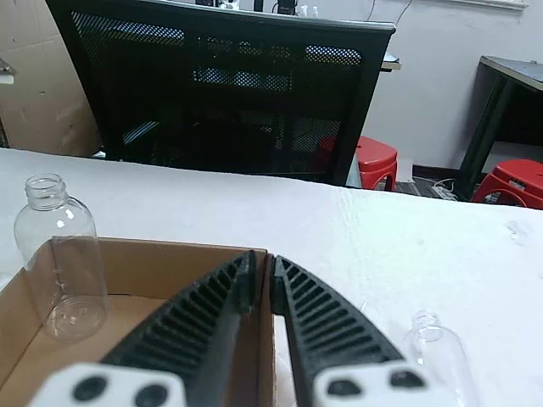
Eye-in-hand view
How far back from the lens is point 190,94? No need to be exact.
56 cm
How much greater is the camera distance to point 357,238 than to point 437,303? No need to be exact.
7 cm
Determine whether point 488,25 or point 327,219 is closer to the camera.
Point 327,219
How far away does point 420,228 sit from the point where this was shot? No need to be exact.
42 cm
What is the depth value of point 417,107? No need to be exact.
205 cm
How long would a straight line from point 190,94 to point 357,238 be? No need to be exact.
33 cm
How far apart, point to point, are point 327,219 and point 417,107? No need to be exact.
185 cm
